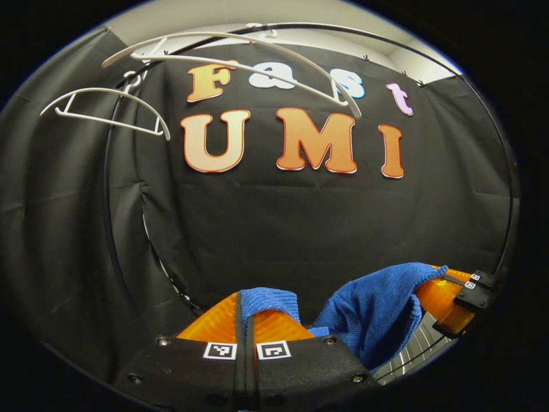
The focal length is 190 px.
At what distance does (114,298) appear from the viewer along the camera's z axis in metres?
0.449

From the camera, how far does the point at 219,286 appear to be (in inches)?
33.70

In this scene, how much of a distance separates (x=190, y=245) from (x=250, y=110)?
78.4cm

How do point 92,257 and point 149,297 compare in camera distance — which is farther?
point 149,297

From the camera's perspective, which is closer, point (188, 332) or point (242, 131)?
point (188, 332)

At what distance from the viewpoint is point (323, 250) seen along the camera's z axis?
78.2 cm

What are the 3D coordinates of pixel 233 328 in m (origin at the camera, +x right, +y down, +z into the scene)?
(-0.021, 0.082, 0.083)

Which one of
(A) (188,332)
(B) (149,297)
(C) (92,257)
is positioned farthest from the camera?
(B) (149,297)

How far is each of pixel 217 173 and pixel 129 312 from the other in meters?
0.871

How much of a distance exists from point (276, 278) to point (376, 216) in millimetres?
579

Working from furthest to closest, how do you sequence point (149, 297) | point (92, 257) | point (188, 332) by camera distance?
point (149, 297) → point (92, 257) → point (188, 332)

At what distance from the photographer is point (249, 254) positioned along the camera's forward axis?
0.818 m

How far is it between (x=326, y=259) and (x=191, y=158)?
2.604 ft

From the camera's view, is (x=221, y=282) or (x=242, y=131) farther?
(x=221, y=282)

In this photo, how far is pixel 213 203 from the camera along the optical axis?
769mm

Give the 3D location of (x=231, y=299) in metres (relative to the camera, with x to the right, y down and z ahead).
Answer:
(-0.030, 0.082, 0.121)

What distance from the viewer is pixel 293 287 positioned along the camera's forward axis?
83.0 centimetres

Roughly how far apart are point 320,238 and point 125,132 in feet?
3.572

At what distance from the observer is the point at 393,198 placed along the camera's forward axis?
750 millimetres

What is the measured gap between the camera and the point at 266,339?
0.247ft

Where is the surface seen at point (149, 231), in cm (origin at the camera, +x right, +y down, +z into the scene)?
(-62.4, 14.7, 75.7)

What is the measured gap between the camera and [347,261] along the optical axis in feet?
2.541

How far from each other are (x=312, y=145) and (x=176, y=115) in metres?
0.649
